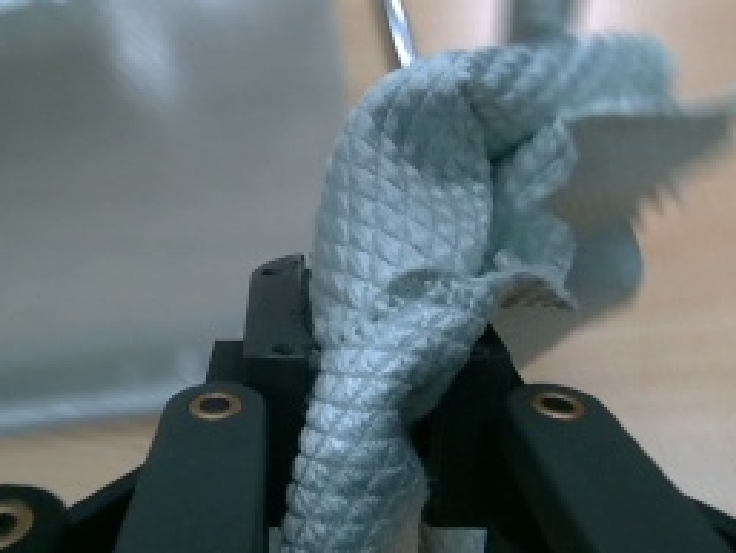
Estimate the camera's range to the surface at (362, 537).
About 7.4 cm.
Say how far the surface at (267, 90) is from the bunched pale blue cloth located at (439, 219).
It comes to 18.9 cm.
distance from camera to the surface at (465, 537)?
About 8.4 cm from the camera.
the surface at (267, 90) or the surface at (451, 116) nearer to camera
Looks like the surface at (451, 116).
Quick one: depth of the bunched pale blue cloth located at (439, 219)?
Close to 8.2 cm.
Which lies at the greater depth: the surface at (388, 531) or the surface at (276, 98)?
That's the surface at (276, 98).
Please tell me the depth of the surface at (419, 514) as seen from the camera.
Approximately 8.0 cm.
How far do you reckon the surface at (451, 116) is from the surface at (419, 514)?
About 5.1 cm.
